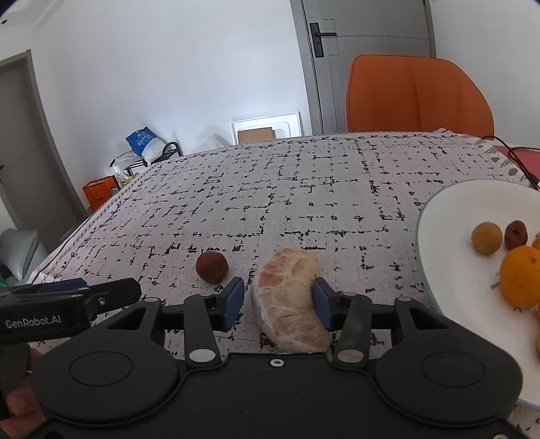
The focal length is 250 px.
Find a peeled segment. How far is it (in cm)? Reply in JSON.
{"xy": [282, 302], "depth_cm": 11.9}
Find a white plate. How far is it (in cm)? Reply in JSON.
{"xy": [460, 278], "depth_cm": 13.7}
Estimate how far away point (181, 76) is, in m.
1.453
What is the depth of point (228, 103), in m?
1.547
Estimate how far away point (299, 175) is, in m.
0.310
